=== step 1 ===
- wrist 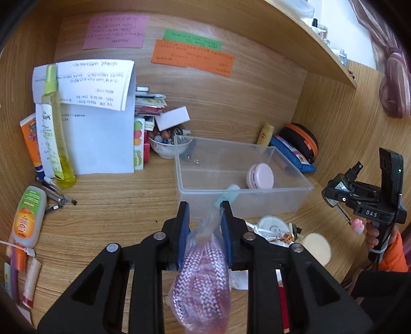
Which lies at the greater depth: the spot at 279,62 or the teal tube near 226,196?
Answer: the spot at 279,62
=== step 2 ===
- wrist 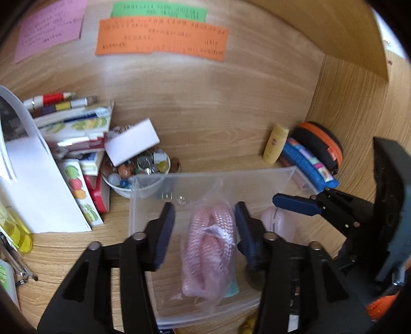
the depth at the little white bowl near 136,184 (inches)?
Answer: 6.5 inches
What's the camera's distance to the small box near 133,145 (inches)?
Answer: 7.3 inches
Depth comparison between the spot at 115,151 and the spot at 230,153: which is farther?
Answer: the spot at 230,153
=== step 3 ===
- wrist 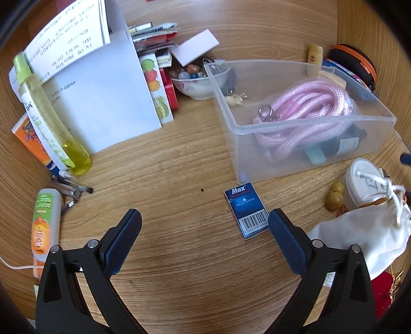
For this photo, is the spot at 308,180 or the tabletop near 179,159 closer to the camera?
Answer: the spot at 308,180
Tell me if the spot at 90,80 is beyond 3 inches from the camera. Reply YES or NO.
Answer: YES
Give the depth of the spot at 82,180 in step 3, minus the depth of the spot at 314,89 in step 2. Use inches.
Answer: -6.3 inches
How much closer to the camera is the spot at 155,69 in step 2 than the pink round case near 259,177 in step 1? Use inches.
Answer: 3.9 inches
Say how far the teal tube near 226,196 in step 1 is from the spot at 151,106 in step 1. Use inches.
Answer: 7.8 inches
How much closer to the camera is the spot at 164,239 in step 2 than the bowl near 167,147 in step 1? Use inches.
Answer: 9.3 inches
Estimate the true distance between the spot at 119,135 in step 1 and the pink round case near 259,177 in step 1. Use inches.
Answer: 10.8 inches
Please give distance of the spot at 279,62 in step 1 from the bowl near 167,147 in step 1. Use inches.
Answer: 17.2 inches
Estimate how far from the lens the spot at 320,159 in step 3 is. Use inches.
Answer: 5.4 inches
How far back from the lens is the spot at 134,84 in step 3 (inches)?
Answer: 6.6 inches
